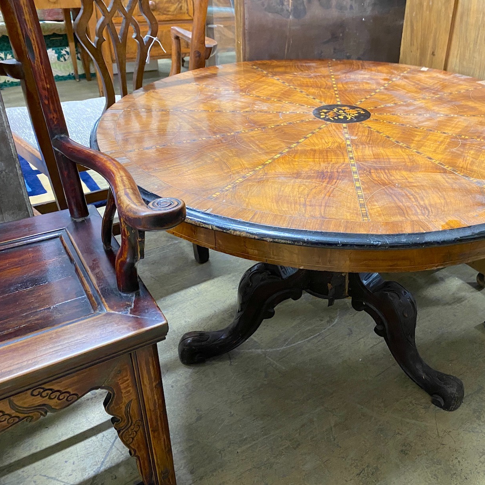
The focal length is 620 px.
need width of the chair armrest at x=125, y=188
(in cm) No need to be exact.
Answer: Approx. 6 cm
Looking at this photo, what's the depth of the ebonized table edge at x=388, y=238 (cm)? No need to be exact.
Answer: Approx. 132 cm
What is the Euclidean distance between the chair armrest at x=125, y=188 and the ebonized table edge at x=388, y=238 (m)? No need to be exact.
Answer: Approx. 0.57 m
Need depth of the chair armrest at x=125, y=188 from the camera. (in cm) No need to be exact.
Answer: Approx. 131 cm
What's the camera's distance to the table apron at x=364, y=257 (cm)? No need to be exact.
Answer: Approx. 135 cm
